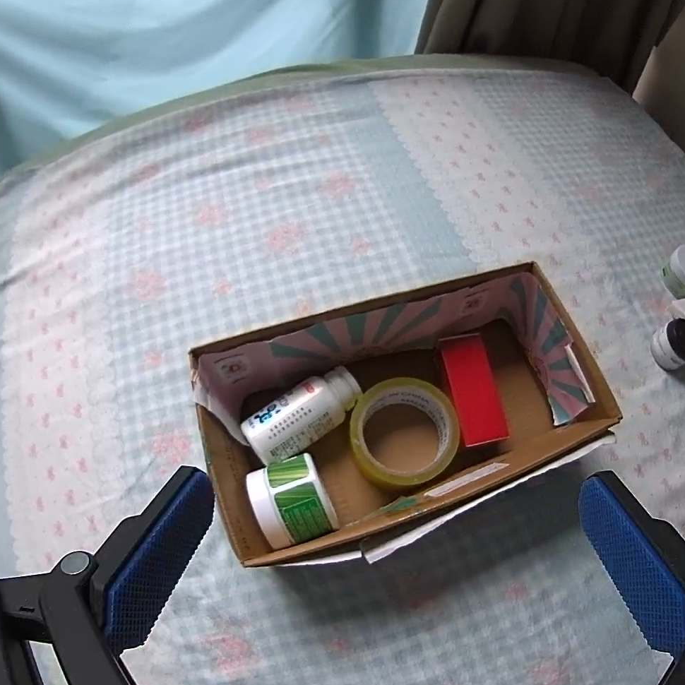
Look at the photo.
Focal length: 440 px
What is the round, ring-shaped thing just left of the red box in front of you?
It is a roll of yellowish tape.
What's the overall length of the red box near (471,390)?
10.4 cm
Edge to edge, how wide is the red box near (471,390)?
4.3 cm
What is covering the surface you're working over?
A patterned, checked and floral cloth
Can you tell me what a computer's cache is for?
A cache keeps frequently used data close at hand so it can be fetched faster.
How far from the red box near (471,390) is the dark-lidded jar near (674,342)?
26.6 cm
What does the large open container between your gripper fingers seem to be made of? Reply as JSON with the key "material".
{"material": "cardboard"}
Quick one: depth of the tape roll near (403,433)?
40.0 cm
